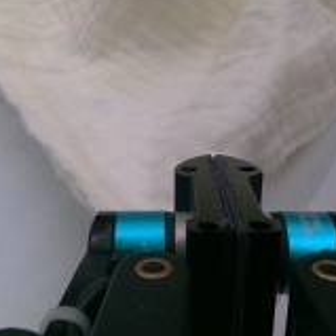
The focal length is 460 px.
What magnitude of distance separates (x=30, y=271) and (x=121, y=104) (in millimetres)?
77

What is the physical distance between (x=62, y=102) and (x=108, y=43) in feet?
0.126

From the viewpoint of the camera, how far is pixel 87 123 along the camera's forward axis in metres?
0.188

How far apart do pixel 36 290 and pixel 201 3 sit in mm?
146

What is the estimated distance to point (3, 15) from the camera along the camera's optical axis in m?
0.220

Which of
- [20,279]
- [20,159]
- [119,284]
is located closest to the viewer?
[119,284]

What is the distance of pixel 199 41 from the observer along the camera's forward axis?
21.5 centimetres

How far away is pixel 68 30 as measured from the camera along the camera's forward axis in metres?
0.219

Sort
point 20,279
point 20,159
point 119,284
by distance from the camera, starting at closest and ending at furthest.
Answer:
point 119,284, point 20,279, point 20,159

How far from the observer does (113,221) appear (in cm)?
8.8

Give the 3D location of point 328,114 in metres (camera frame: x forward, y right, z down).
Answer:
(0.193, 0.068, -0.022)

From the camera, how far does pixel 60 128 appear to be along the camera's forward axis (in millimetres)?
185

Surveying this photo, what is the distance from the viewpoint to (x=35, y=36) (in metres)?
0.216

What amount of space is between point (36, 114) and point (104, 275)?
123mm

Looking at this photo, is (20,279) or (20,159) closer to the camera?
(20,279)

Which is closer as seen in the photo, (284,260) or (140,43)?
(284,260)

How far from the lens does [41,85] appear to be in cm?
19.9

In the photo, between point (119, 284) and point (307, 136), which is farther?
point (307, 136)

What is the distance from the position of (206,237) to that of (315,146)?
0.129 m

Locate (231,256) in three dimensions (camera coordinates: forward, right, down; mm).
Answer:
(81, 11, 16)

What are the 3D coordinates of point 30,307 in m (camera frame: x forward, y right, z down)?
(0.167, -0.050, 0.051)

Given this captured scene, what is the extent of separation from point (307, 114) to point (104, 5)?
104mm

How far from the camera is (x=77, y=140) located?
0.596ft
